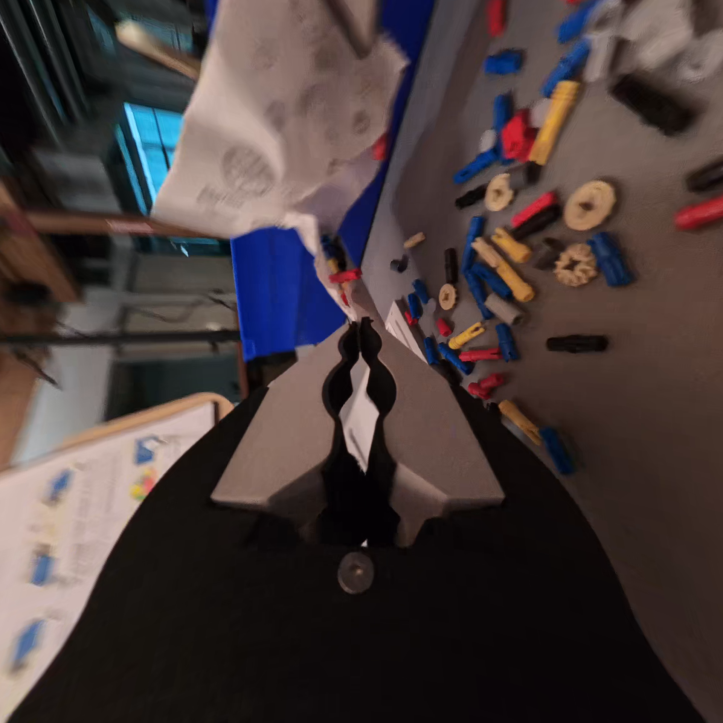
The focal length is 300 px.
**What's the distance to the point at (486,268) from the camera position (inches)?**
4.9

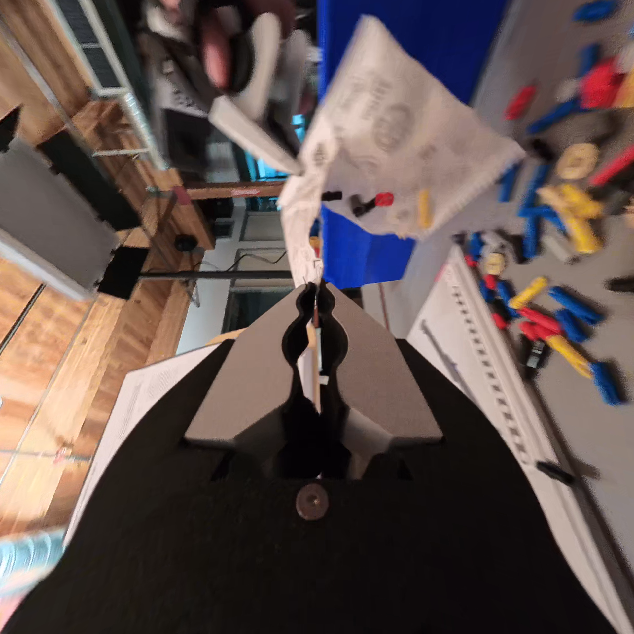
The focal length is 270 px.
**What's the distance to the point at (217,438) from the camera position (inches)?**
2.5

